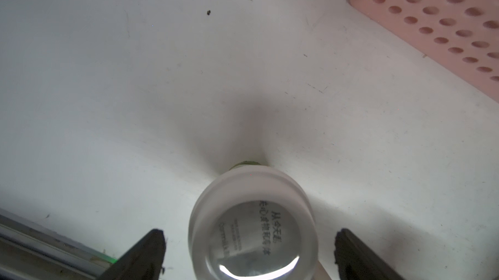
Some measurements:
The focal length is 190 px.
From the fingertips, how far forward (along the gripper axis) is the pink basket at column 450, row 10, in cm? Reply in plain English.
Projected onto the approach axis, the distance from the fingertips to the pink basket at column 450, row 10 comes to 7.4 centimeters.
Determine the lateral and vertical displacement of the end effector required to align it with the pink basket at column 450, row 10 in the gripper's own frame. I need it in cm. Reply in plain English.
Aligning the claw with the pink basket at column 450, row 10 in the gripper frame takes 12.6 centimeters to the right and 9.9 centimeters up.
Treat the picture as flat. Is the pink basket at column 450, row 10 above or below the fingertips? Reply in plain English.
In the picture, the pink basket at column 450, row 10 is above the fingertips.
